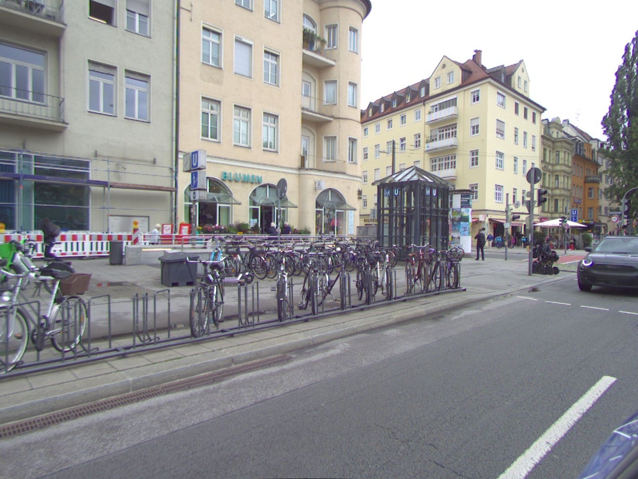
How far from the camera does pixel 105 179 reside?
17761 millimetres

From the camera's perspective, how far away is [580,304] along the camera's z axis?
28.0 ft

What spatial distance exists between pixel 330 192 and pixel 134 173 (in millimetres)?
12575

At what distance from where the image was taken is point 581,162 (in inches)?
2598

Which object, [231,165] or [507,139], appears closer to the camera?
[231,165]

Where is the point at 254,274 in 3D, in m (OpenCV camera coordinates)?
(-1.79, 0.92, 10.86)

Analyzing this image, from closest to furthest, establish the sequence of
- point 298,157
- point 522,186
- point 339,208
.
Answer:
point 298,157 → point 339,208 → point 522,186

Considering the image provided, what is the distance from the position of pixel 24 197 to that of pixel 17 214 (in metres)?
0.73

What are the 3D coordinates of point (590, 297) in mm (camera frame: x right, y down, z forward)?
(6471, 1324, 9640)

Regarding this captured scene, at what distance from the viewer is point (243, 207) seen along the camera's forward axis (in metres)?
22.7

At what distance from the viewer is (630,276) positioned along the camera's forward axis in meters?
10.1

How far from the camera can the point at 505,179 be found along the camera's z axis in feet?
151

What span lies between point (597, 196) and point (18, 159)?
78.8 metres

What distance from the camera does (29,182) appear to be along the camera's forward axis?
1576 cm

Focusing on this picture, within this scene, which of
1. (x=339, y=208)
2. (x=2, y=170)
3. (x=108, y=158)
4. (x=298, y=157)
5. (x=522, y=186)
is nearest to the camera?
(x=2, y=170)

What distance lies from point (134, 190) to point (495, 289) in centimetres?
1606

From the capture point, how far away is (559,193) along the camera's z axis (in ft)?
187

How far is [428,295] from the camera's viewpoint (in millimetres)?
8868

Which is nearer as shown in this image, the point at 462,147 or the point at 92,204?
the point at 92,204

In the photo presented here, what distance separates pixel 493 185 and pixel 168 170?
3638 centimetres

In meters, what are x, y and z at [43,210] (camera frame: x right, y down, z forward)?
(-11.38, -1.15, 16.01)

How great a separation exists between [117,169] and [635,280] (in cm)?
1942

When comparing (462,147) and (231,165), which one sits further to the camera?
(462,147)
